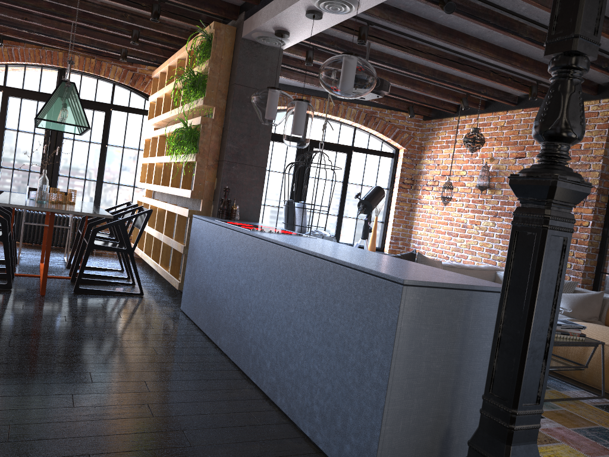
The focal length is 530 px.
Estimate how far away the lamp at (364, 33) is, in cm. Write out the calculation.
Edges: (367, 23), (363, 45)
Actual span: about 19.7 cm
Span in pixels = sqrt((367 - 363)^2 + (45 - 23)^2) = 22 px
Distance = focal length * actual span / span in pixels = 530 * 19.7 / 22 = 474.6 cm
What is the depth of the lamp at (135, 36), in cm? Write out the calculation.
Edges: (135, 29), (134, 45)
Actual span: about 17.6 cm
Span in pixels = sqrt((135 - 134)^2 + (45 - 29)^2) = 16 px
Distance = focal length * actual span / span in pixels = 530 * 17.6 / 16 = 583.0 cm
